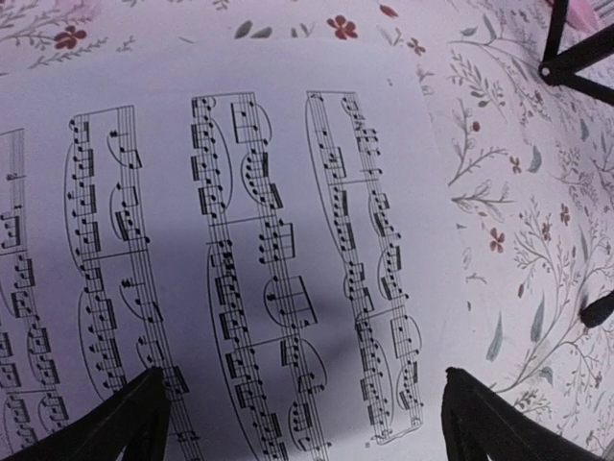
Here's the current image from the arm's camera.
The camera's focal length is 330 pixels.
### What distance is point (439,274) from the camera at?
5.4 in.

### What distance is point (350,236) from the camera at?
5.0 in.

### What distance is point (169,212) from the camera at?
4.1 in.

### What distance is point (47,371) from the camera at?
3.2 in.

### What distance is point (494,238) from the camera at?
6.1 in.

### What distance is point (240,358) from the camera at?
4.2 in.

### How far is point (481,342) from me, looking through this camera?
5.6 in.

